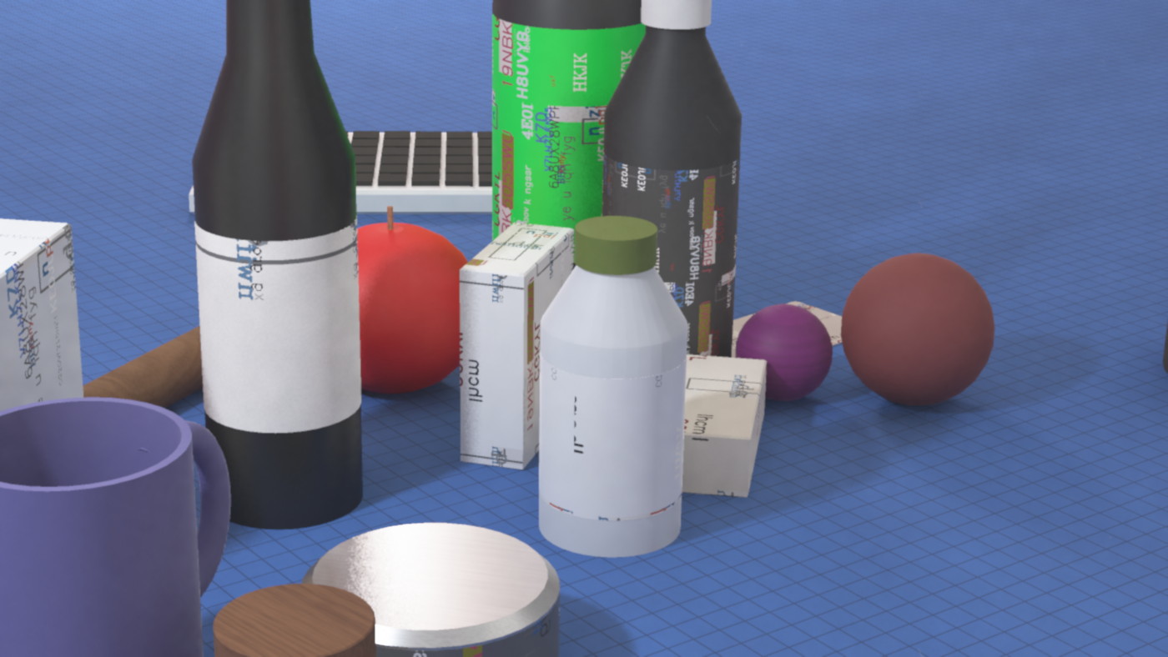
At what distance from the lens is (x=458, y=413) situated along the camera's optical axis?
0.906m

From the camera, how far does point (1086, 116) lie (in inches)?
55.75

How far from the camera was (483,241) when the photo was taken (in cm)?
113.5

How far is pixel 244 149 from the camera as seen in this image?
2.454ft

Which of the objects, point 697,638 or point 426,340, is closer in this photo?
point 697,638

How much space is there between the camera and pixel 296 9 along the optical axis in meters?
0.746

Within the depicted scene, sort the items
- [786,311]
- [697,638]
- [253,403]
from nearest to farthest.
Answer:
[697,638], [253,403], [786,311]

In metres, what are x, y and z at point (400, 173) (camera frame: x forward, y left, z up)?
(1.195, 0.105, 0.088)

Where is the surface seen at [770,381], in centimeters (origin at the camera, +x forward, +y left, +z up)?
(90.5, -8.1, -2.3)

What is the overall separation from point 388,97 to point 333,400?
2.211 ft

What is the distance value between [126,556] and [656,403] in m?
0.223

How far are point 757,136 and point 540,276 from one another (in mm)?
538

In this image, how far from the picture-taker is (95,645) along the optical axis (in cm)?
61.5

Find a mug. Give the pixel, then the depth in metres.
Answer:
(107, 534), 0.605 metres

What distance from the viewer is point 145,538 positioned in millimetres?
614

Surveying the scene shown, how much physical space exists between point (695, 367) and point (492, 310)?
106mm

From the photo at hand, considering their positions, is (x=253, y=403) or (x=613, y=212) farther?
(x=613, y=212)

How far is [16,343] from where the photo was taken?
695 mm
